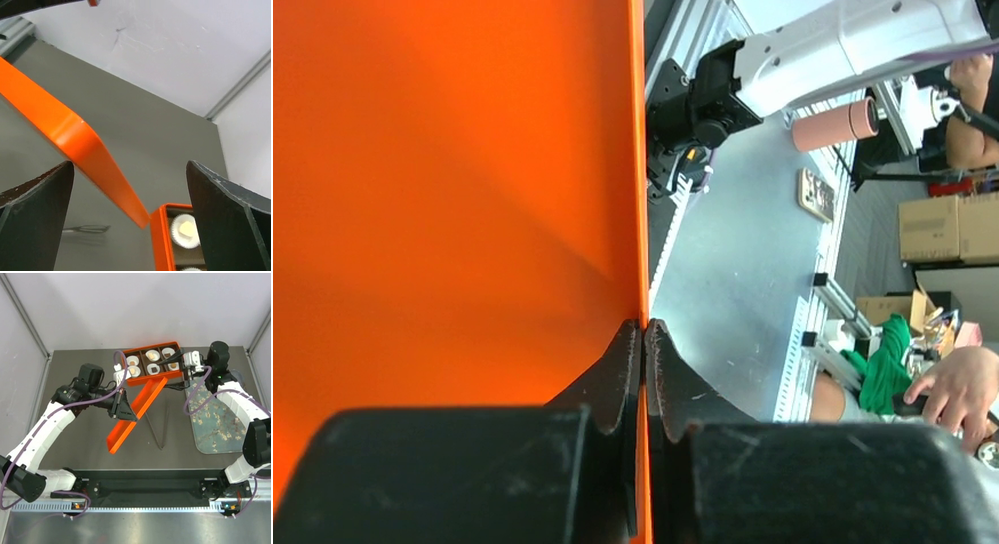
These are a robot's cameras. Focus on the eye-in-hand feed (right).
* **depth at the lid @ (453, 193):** 13.3 cm
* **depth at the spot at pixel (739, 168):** 70.9 cm
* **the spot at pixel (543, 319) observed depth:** 14.5 cm
